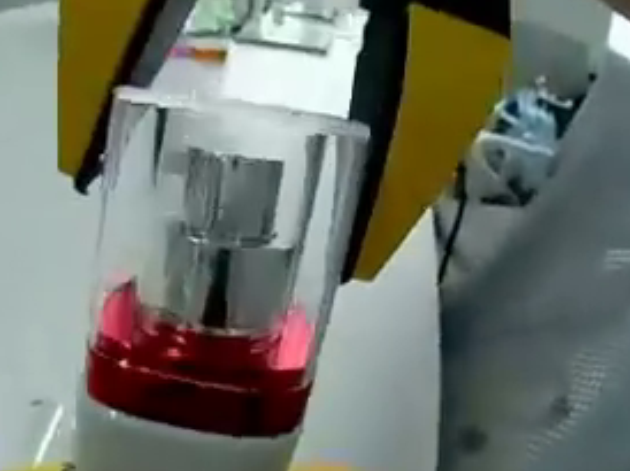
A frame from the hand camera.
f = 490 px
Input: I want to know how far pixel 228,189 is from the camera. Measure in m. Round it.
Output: 0.07m
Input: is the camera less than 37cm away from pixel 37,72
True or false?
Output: false
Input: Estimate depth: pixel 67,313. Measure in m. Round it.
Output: 0.23m
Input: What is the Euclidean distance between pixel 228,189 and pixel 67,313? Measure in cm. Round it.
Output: 21cm
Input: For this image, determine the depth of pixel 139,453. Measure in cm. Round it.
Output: 7cm
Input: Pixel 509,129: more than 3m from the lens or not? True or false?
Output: false
